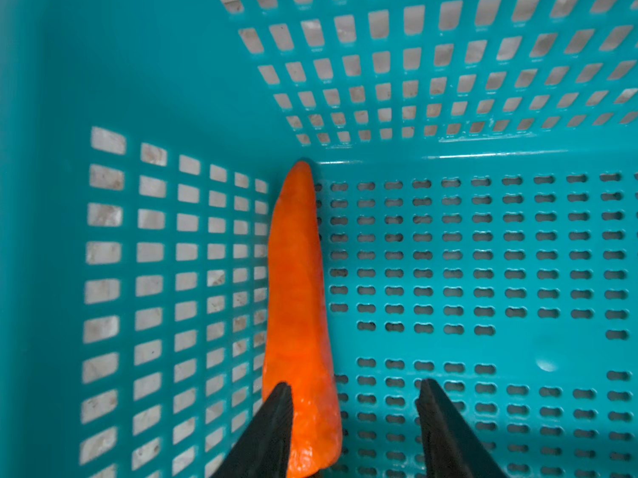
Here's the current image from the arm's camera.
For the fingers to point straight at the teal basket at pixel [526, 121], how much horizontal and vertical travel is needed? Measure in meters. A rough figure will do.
Move the gripper 0.08 meters to the right and 0.07 meters up.
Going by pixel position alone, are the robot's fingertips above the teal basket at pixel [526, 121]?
No.
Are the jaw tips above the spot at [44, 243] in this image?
No.
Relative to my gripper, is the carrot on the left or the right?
left
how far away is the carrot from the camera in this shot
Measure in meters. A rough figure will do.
0.14 meters from the camera.
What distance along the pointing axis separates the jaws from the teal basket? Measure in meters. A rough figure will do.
0.08 meters along the approach axis.
